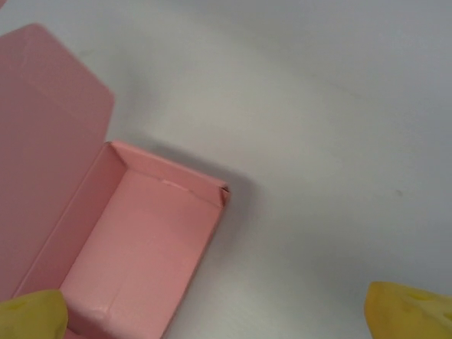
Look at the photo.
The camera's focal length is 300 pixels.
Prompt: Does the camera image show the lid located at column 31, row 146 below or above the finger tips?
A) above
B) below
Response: A)

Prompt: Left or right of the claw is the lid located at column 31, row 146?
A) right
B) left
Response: B)

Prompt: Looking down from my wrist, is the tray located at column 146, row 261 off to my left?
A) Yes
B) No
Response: A)

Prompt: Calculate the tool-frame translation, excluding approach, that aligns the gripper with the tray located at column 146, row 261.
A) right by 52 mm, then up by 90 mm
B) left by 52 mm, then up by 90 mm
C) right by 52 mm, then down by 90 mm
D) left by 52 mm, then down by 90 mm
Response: D)

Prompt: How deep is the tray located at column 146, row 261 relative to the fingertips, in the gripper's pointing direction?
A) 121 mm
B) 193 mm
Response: A)

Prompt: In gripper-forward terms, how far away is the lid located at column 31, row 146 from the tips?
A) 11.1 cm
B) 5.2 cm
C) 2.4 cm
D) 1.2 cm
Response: A)

